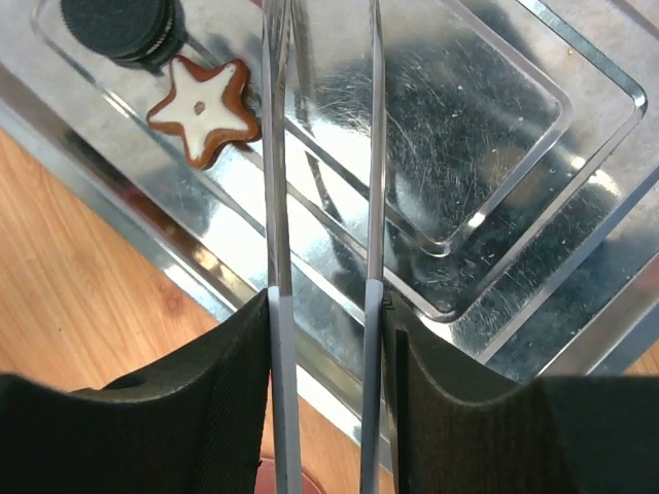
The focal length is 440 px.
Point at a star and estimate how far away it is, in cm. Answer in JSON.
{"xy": [201, 113], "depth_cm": 19.0}
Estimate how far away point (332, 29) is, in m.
0.195
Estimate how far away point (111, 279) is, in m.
0.213
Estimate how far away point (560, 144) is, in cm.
19.0
